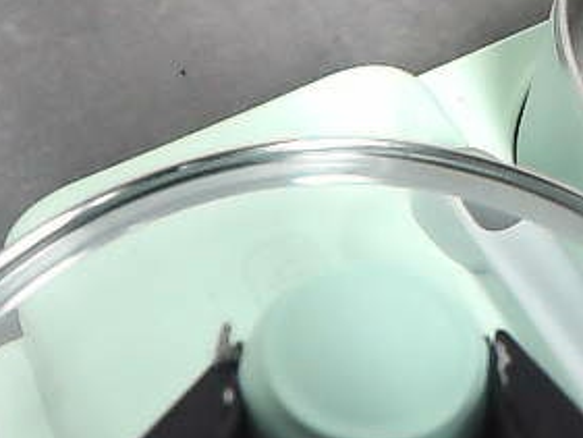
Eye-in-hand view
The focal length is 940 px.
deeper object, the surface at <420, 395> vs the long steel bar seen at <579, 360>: The long steel bar seen at <579, 360>
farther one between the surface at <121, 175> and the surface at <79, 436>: The surface at <121, 175>
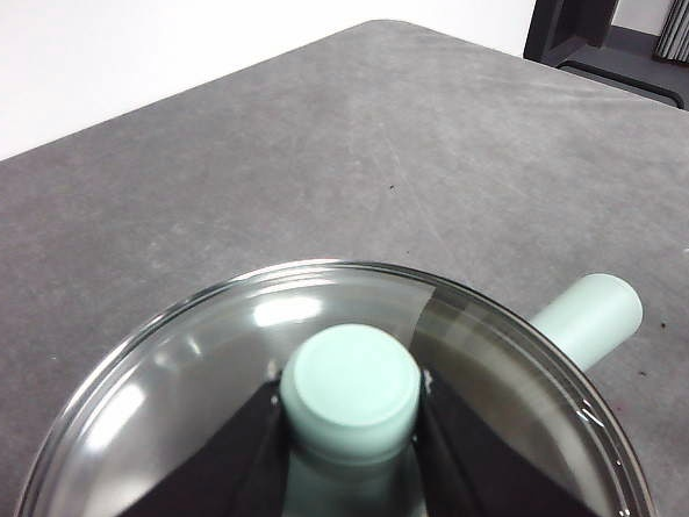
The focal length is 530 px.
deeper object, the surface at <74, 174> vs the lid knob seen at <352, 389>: The surface at <74, 174>
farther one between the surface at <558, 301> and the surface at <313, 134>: The surface at <313, 134>
